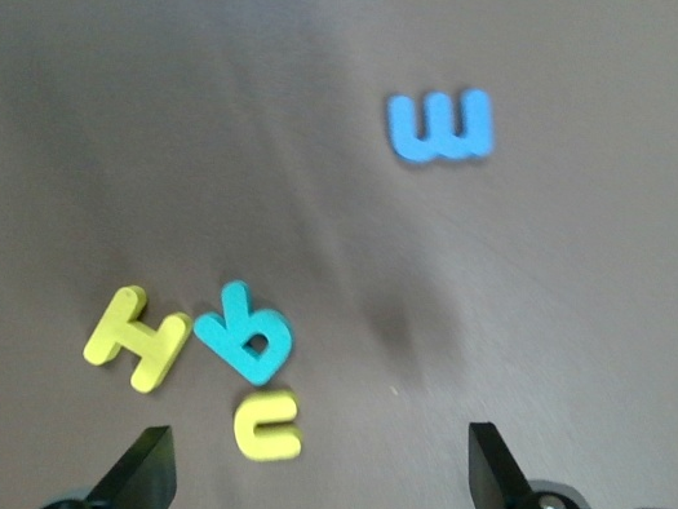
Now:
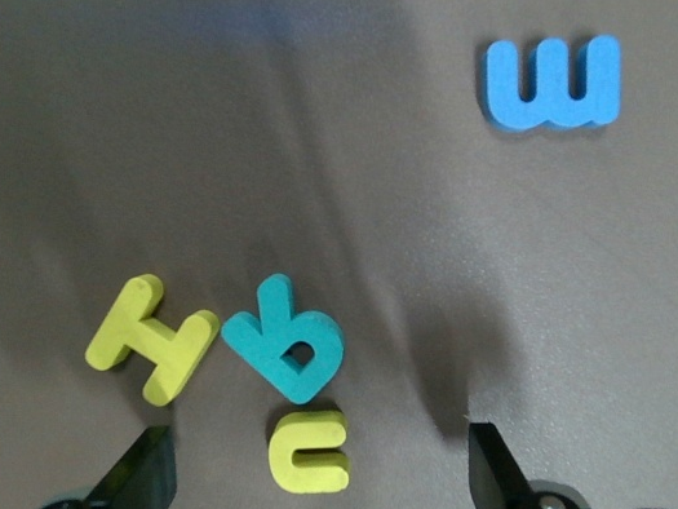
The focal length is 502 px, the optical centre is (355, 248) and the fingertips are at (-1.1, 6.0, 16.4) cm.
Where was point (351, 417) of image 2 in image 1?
[300, 394]
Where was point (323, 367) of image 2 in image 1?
[276, 354]
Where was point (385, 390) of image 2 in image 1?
[327, 370]
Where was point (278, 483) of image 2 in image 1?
[243, 452]
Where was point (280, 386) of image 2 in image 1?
[243, 371]
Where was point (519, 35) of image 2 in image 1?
[415, 91]
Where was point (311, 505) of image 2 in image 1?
[271, 471]
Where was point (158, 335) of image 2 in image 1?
[142, 333]
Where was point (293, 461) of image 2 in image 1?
[255, 433]
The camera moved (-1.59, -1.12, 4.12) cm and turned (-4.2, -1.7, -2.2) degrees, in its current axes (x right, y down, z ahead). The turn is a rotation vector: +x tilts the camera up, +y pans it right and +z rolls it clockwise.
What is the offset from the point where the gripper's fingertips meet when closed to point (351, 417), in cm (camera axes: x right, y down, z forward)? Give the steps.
Same point in image 1: (300, 394)
Lens distortion: small
With the camera's turn undone = (300, 394) rotated by (4.2, 1.7, 2.2) degrees = (311, 353)
Parallax in y = 353 - 417 = -64 px
Pixels from centre = 353 - 248 = 105 px
Depth = (focal length * move down - pixels from centre * move ahead) / parallax = (502 * (-1.12) - 105 * 4.12) / (-64) = (-562.24 - 432.6) / (-64) = -994.84 / (-64) = 15.5 cm
Right of the camera = (x - centre x) * depth / focal length = (351 - 355) * 15.5 / 502 = -0.1 cm
Down from the camera = (y - centre y) * depth / focal length = (417 - 248) * 15.5 / 502 = 5.2 cm
From the fingertips = (right, down, depth) - fingertips = (-0.1, 5.2, 15.5) - (-1.1, 6.0, 16.4) = (1.0, -0.8, -0.9) cm
Would the fingertips close on that exact spot? yes
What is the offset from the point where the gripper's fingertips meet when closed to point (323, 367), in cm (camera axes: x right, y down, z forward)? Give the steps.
Same point in image 1: (276, 354)
Lens distortion: small
With the camera's turn undone = (276, 354) rotated by (4.2, 1.7, 2.2) degrees = (289, 313)
Parallax in y = 313 - 367 = -54 px
Pixels from centre = 313 - 248 = 65 px
Depth = (focal length * move down - pixels from centre * move ahead) / parallax = (502 * (-1.12) - 65 * 4.12) / (-54) = (-562.24 - 267.8) / (-54) = -830.04 / (-54) = 15.4 cm
Right of the camera = (x - centre x) * depth / focal length = (323 - 355) * 15.4 / 502 = -1.0 cm
Down from the camera = (y - centre y) * depth / focal length = (367 - 248) * 15.4 / 502 = 3.7 cm
From the fingertips = (right, down, depth) - fingertips = (-1.0, 3.7, 15.4) - (-1.1, 6.0, 16.4) = (0.1, -2.3, -1.0) cm
Would the fingertips close on that exact spot? no
